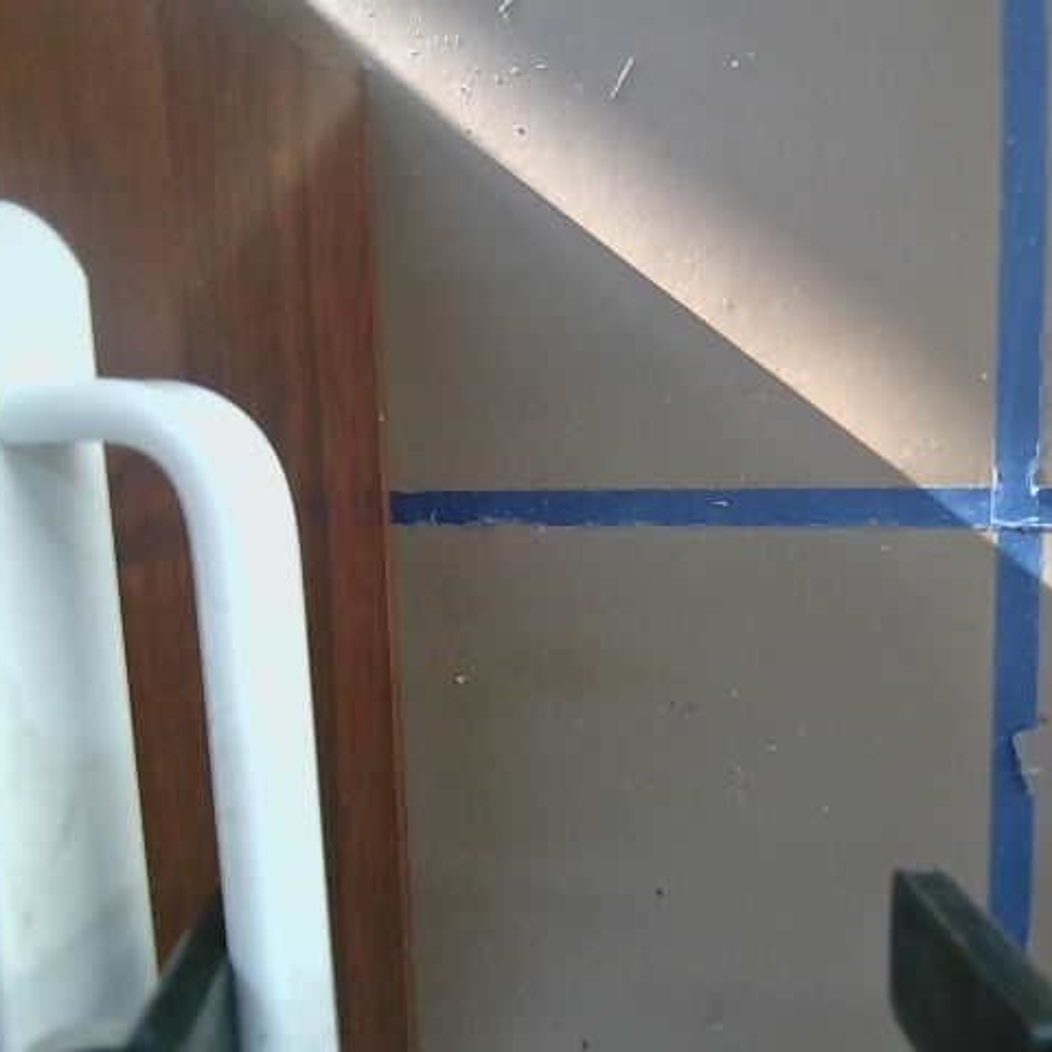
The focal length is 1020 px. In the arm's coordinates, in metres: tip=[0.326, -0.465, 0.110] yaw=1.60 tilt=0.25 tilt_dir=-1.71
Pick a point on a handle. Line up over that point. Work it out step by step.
Handle: at (16, 410)
Spot straight below the gripper: (654, 721)
Offset right in the image: about -0.056 m
Offset up in the image: about 0.076 m
Image right, in the arm's axes = (cos(yaw), sin(yaw)) = (cos(1.60), sin(1.60)) = (-0.029, 1.000)
Image up, in the arm's axes = (-sin(yaw), cos(yaw)) = (-1.000, -0.029)
Move = offset right * image right + offset up * image up = -0.056 * (-0.029, 1.000) + 0.076 * (-1.000, -0.029) = (-0.074, -0.058) m
Target = tip + move = (0.326, -0.465) + (-0.074, -0.058) = (0.252, -0.523) m
Length of the move = sqrt((-0.074)^2 + (-0.058)^2) = 0.094 m
Already lined up (within 0.02 m)? 0.094 >= 0.02, so no
